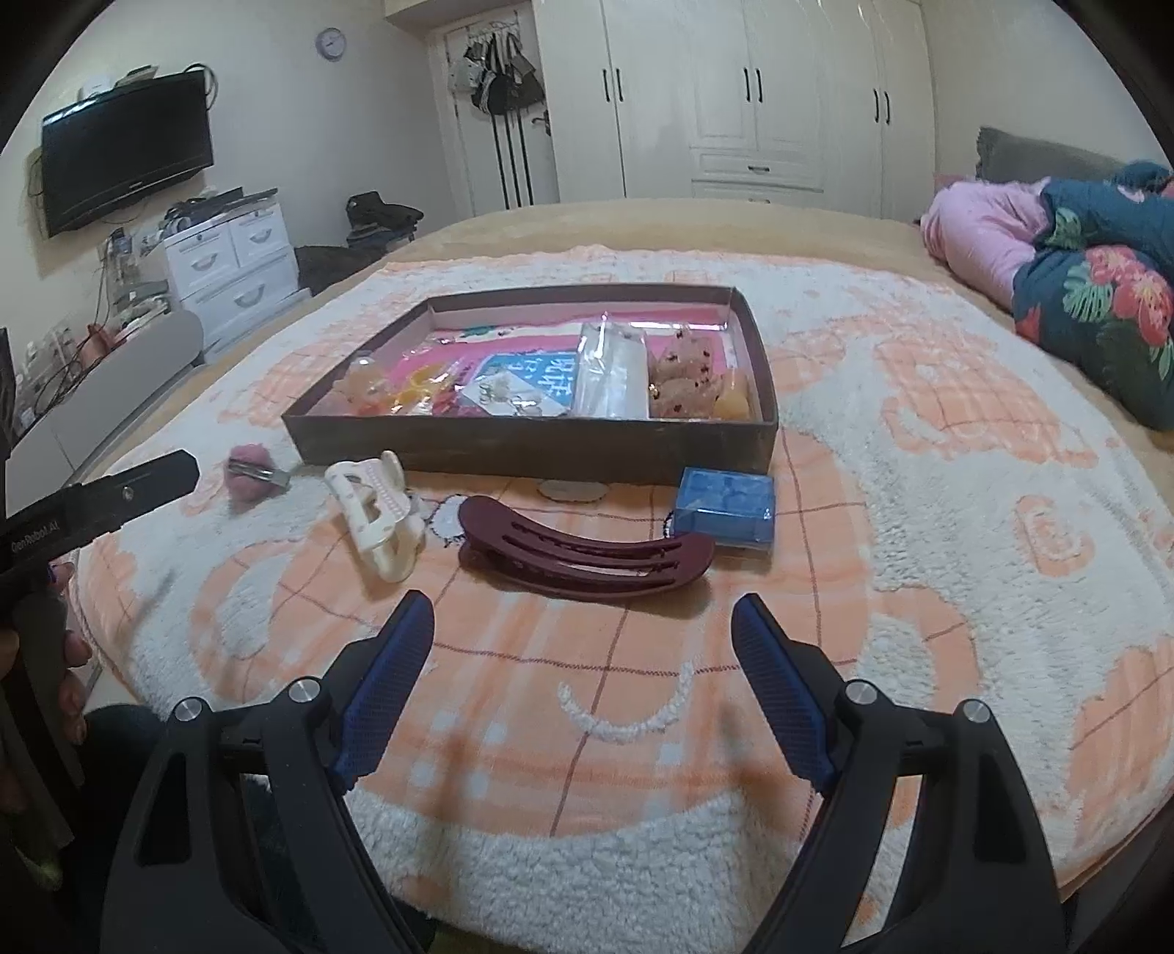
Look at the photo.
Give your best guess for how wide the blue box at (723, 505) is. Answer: Roughly 4.1 centimetres.
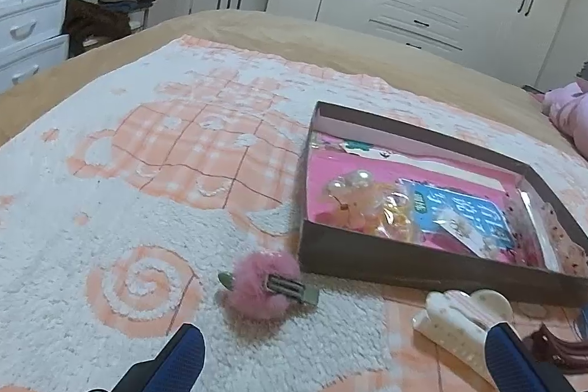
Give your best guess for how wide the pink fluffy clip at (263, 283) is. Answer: Roughly 4.2 centimetres.
